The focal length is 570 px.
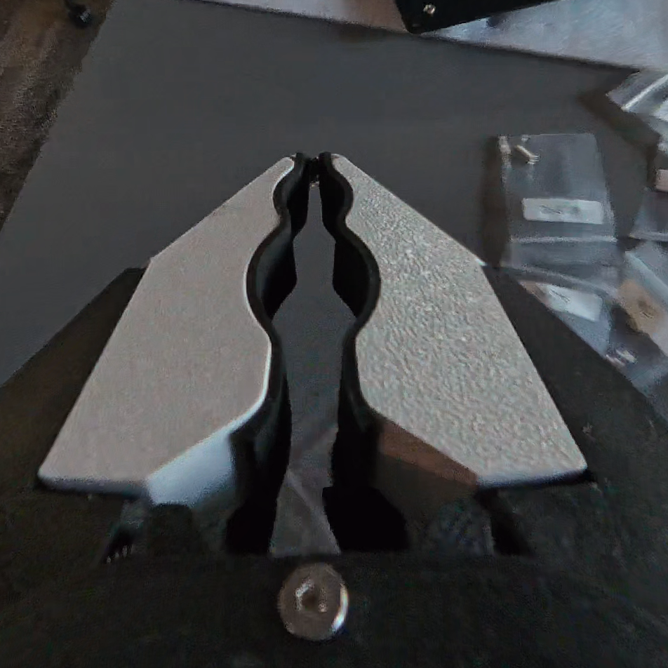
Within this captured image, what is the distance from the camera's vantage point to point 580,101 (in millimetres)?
246

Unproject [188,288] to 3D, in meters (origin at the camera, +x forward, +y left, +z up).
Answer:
(0.091, 0.024, 0.008)

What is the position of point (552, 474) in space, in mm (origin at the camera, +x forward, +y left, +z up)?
(70, -25, -15)

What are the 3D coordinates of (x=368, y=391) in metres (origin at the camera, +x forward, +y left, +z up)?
(0.078, -0.004, -0.007)

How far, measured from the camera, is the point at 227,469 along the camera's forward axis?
0.243 ft

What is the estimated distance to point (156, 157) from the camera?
0.839 ft

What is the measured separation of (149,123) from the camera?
0.262 metres

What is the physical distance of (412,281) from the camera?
9.3cm

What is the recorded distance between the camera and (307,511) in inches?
8.32

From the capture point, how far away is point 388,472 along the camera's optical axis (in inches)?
3.02

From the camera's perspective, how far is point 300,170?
121 millimetres

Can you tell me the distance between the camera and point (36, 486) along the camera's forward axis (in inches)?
2.69
